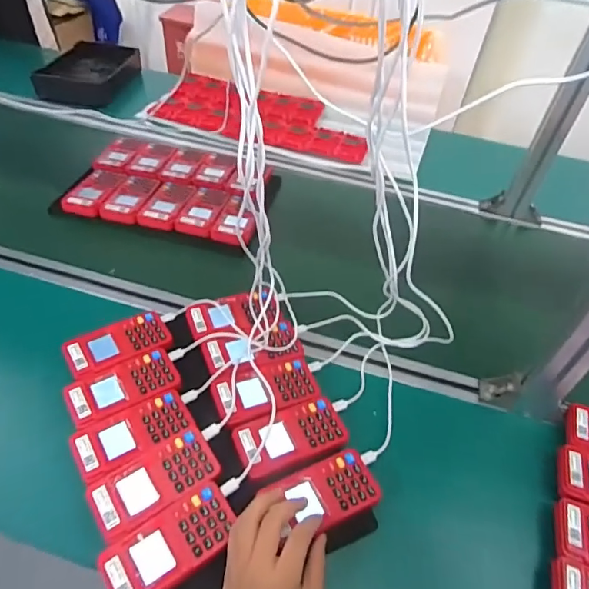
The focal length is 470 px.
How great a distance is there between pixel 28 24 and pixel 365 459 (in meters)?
1.494

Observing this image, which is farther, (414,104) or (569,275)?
(414,104)

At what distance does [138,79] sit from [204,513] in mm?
1165

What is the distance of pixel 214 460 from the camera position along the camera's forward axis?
0.476m

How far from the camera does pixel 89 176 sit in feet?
2.713

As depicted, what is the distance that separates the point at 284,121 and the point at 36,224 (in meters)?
0.582

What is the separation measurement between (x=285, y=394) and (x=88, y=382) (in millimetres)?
224

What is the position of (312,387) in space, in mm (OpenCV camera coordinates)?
(22, 110, 557)

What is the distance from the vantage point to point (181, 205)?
78.5 cm

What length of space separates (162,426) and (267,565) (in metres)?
0.188

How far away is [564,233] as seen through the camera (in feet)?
2.754

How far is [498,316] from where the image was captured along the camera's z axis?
3.169 ft

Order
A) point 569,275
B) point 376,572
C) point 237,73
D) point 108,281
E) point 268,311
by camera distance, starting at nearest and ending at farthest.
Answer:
point 237,73 < point 268,311 < point 108,281 < point 376,572 < point 569,275

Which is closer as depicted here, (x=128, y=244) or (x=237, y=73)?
(x=237, y=73)

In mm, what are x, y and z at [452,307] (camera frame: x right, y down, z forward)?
(343, 29, 1015)

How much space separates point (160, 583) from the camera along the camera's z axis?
398 mm

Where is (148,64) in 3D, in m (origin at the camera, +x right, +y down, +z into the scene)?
(-0.803, -1.263, 2.566)

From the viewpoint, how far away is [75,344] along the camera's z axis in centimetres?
56.0

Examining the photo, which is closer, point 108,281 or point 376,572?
point 108,281

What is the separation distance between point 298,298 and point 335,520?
0.290m

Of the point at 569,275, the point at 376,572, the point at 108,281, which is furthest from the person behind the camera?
the point at 569,275

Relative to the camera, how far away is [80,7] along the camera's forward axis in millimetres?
2169

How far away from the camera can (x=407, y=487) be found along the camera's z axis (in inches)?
32.61
